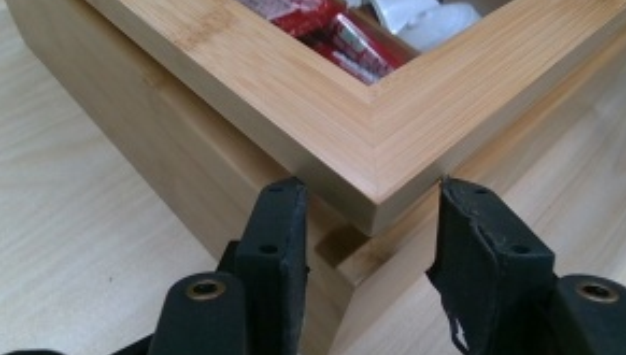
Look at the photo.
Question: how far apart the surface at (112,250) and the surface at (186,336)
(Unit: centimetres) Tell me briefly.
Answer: Somewhere around 14.3 centimeters.

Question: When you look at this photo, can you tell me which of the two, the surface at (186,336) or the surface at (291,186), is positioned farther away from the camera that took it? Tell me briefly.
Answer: Probably the surface at (291,186).

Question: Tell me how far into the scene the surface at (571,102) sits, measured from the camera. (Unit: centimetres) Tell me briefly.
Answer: Roughly 17.6 centimeters from the viewpoint.

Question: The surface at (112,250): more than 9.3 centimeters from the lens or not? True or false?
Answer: true

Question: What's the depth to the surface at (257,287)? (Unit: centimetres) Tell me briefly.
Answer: About 7.2 centimeters from the camera.

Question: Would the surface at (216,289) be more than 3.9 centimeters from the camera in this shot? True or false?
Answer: true

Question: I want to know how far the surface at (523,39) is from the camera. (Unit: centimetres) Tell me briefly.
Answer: 12.0 centimeters or so.

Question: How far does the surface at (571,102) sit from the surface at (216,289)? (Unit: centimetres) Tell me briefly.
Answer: The distance is about 16.2 centimeters.

